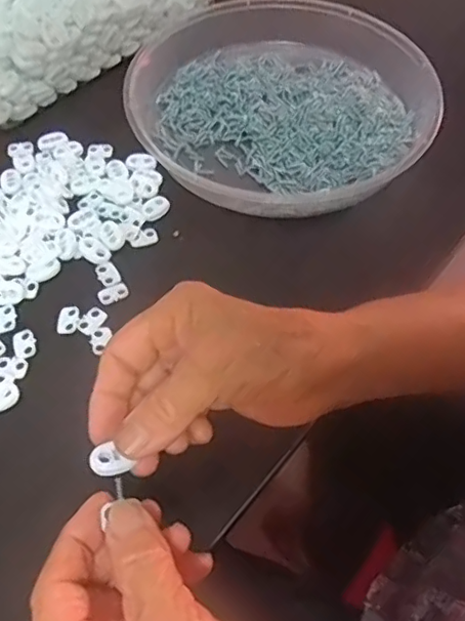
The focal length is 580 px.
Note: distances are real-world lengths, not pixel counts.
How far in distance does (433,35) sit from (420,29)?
23mm

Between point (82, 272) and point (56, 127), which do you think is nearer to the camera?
point (82, 272)

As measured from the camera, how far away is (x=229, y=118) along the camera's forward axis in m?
0.47

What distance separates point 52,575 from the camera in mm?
229

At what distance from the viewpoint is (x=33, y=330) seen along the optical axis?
0.36m

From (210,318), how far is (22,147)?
0.27m

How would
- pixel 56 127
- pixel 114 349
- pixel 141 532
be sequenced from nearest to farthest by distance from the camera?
pixel 141 532 < pixel 114 349 < pixel 56 127

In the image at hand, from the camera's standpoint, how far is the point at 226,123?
46.2cm

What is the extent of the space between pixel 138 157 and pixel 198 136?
2.04 inches

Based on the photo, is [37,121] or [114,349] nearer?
[114,349]

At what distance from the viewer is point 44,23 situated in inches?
17.70

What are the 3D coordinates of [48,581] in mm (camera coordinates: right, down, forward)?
(-70, 103, 228)

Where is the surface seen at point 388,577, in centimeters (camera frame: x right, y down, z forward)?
(10.9, 18.6, 40.9)

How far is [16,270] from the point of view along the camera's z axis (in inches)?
15.03

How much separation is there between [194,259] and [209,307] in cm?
14.0

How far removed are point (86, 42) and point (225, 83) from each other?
0.12m

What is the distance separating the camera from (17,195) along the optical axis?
414 mm

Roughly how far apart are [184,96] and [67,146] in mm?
105

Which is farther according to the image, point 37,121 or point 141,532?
point 37,121

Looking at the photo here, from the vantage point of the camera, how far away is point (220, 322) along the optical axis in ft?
0.85

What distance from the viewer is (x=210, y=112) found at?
1.541 ft

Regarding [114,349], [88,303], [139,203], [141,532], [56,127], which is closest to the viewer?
[141,532]

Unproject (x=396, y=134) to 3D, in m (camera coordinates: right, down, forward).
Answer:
(0.128, -0.137, 0.447)
